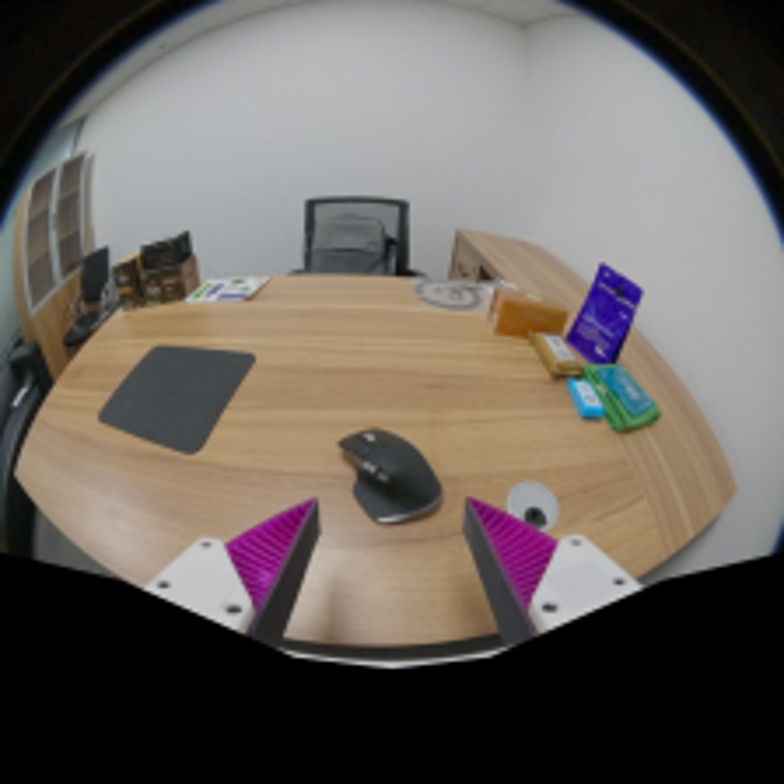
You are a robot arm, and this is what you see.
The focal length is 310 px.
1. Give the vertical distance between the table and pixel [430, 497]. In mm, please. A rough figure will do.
Its height is 19mm.
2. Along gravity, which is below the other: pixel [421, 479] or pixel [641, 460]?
Pixel [641, 460] is lower.
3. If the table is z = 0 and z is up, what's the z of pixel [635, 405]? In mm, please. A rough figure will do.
Its height is 32mm.
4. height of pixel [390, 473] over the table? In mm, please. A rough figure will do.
It's 44mm up.
